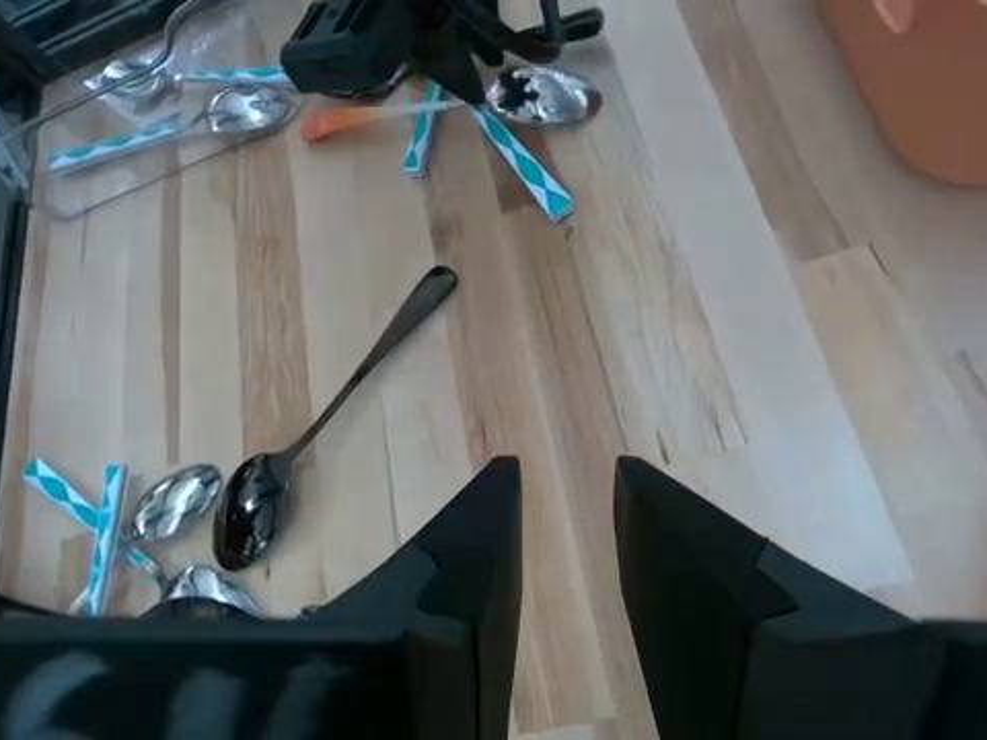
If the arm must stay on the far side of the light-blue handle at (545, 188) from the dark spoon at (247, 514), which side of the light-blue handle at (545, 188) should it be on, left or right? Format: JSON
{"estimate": "right"}
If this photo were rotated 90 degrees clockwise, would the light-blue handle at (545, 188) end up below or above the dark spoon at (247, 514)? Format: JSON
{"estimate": "below"}
